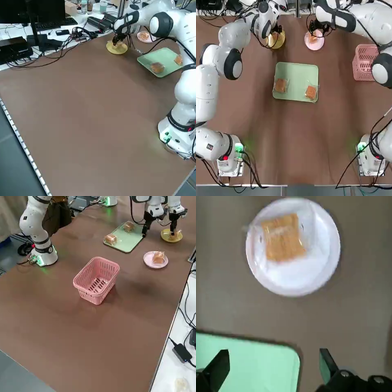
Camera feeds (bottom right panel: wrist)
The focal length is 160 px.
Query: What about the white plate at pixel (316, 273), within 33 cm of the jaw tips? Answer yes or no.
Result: yes
